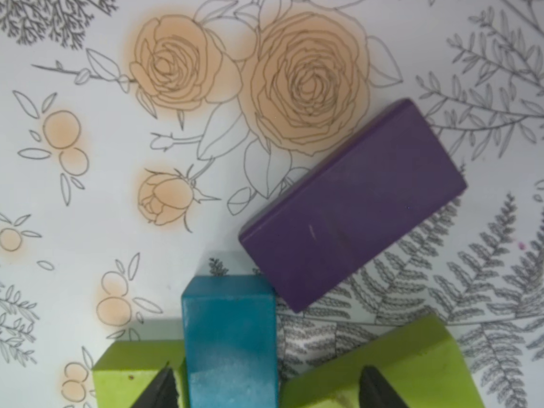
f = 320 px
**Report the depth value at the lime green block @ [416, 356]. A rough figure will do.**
10 cm

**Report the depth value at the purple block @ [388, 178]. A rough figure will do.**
9 cm

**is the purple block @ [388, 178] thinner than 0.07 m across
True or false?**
true

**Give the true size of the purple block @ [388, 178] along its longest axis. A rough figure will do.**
6 cm

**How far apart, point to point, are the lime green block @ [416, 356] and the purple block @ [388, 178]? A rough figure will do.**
5 cm

